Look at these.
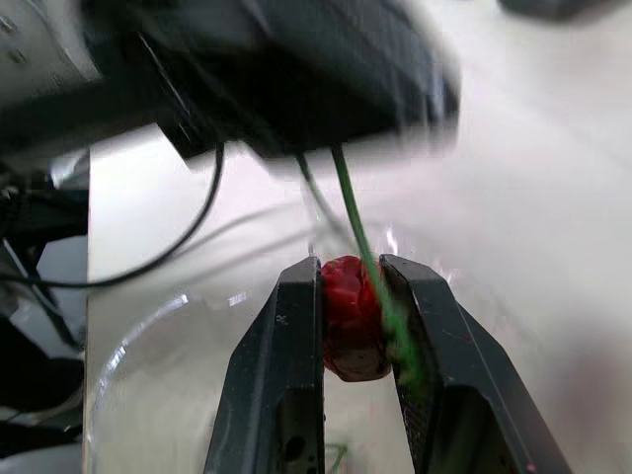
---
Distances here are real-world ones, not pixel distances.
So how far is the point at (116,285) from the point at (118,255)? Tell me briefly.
Somewhere around 1.1 in.

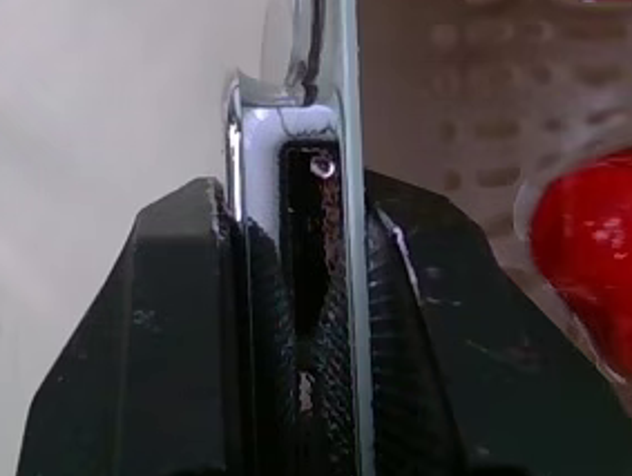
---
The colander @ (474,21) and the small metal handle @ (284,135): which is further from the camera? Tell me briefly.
It would be the colander.

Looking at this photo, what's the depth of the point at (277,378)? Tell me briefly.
Close to 3.1 in.

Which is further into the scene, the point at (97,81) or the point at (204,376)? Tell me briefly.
The point at (97,81).

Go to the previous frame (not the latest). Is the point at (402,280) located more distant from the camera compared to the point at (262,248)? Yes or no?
No

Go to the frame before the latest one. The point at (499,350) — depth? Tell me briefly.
I'd say 2.5 in.

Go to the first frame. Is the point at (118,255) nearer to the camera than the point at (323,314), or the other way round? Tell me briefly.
The point at (323,314).

